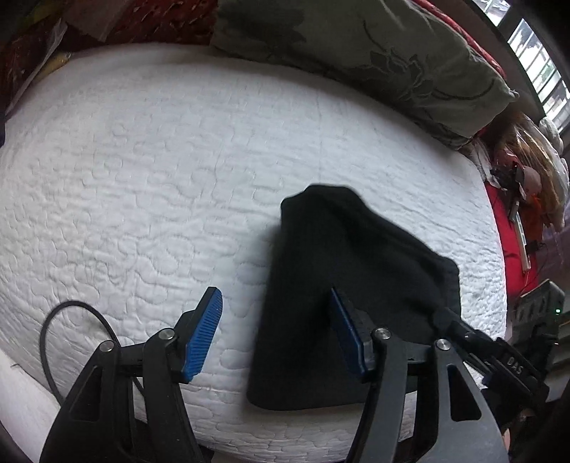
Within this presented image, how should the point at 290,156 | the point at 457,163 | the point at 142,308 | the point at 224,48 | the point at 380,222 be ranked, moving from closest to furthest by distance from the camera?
the point at 142,308 < the point at 380,222 < the point at 290,156 < the point at 224,48 < the point at 457,163

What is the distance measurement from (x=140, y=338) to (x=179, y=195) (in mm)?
118

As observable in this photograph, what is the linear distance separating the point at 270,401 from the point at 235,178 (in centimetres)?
17.5

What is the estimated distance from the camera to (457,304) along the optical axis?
0.528ft

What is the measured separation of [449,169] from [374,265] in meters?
0.356

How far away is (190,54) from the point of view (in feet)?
0.870

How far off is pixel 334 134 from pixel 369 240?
0.517ft

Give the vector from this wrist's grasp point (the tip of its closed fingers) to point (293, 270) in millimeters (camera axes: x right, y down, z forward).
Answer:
(10, -11, 5)

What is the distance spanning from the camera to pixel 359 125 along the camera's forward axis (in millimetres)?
274

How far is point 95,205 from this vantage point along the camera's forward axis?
0.142 m

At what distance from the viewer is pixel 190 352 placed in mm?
67

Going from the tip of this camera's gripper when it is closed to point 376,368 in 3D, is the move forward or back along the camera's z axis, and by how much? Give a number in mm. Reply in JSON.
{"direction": "back", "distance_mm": 71}

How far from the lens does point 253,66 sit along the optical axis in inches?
11.00

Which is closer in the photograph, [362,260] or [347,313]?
[347,313]

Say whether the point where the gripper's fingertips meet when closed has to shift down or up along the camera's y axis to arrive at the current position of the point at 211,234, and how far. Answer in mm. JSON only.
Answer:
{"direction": "up", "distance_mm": 34}

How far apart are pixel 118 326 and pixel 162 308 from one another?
0.133 feet

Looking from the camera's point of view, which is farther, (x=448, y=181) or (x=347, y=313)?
(x=448, y=181)

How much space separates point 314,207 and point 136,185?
0.152m

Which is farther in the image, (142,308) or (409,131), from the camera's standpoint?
(409,131)

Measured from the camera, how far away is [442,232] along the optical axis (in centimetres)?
24.5

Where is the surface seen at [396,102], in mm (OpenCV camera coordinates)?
(244, -268, 341)

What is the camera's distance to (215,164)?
186 mm

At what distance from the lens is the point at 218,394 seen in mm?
120

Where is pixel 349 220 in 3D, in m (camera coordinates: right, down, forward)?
(0.052, -0.009, 0.154)

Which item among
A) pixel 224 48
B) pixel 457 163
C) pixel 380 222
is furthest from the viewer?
pixel 457 163

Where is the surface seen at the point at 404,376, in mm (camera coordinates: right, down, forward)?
(40, 46, 49)

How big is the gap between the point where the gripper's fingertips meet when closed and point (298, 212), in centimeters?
5.4
